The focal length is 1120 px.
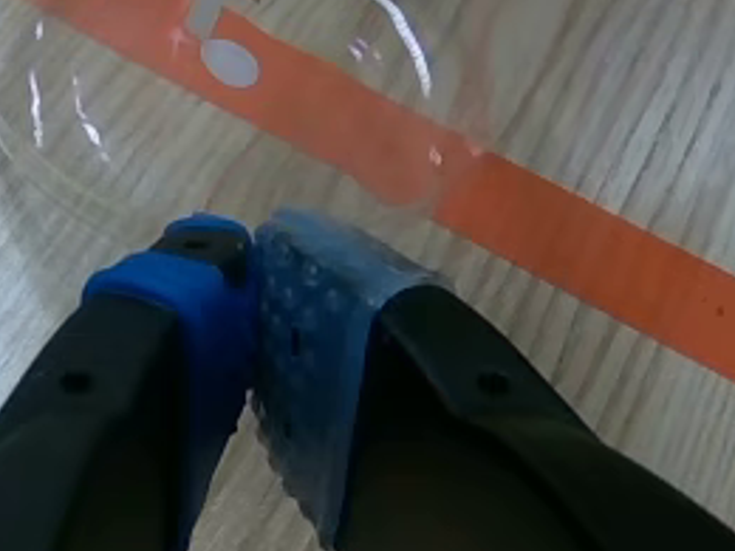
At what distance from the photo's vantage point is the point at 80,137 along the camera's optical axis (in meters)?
0.188

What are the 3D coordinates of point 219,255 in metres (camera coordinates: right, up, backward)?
(-0.016, 0.002, -0.117)

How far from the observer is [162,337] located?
3.88 inches

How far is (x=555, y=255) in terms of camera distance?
0.657 ft

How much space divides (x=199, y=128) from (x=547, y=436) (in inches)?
4.82

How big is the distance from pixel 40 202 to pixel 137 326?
3.57 inches

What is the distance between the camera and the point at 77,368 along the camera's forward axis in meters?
0.092

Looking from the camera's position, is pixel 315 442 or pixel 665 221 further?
pixel 665 221

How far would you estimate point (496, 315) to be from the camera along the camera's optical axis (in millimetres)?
191

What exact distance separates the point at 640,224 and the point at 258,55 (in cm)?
7.5

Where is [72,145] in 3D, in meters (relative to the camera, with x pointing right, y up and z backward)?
(-0.051, 0.023, -0.187)

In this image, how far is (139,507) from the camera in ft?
0.309

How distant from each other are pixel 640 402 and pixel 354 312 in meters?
0.098

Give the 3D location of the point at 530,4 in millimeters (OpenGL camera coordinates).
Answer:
(32, 54, -229)

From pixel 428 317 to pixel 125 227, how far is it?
0.301ft

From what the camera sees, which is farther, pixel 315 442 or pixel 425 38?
pixel 425 38

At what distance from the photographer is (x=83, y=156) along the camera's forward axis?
187 mm

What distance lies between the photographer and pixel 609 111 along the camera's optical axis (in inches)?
8.63

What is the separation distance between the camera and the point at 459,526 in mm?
92

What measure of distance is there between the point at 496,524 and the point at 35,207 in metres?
0.119
